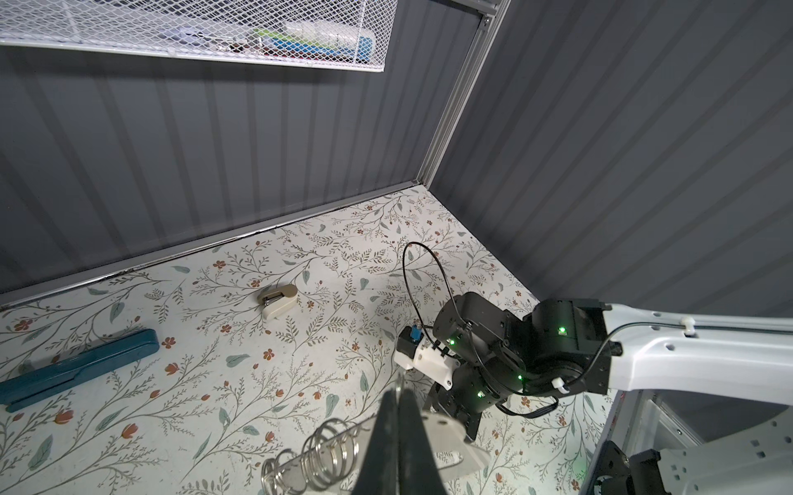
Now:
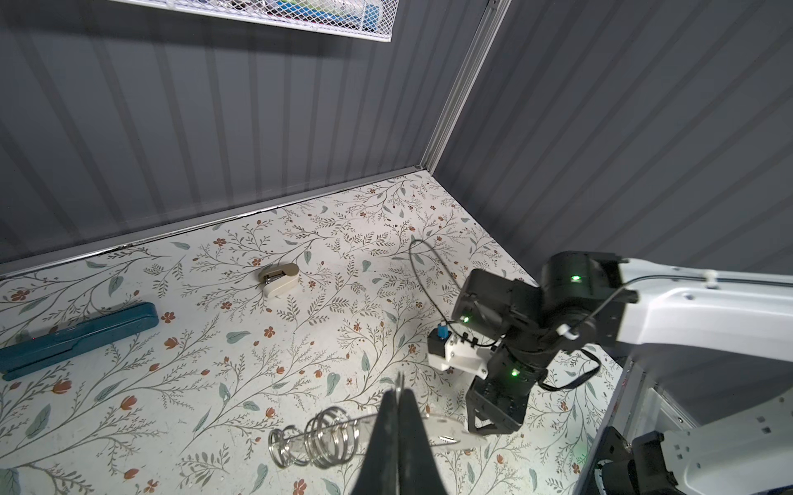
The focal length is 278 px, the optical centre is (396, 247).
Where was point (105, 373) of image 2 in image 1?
[106, 402]
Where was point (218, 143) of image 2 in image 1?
[217, 168]
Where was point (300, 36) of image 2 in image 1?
[296, 66]
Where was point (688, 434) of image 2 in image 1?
[684, 454]
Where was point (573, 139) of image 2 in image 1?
[565, 155]
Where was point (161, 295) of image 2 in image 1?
[161, 321]
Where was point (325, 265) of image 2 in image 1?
[323, 285]
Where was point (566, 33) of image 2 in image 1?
[554, 54]
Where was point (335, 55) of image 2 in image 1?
[331, 82]
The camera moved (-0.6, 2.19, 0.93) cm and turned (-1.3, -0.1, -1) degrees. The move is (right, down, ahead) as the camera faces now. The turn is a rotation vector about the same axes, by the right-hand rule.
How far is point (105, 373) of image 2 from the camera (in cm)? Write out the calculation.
Match in image 1: (106, 402)
Lens distortion: small, but non-square pixels can throw off triangulation
Estimated depth ≈ 35.3 cm
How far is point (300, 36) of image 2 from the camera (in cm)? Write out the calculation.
Match in image 1: (296, 66)
Lens distortion: small, but non-square pixels can throw off triangulation
Estimated depth ≈ 44.3 cm
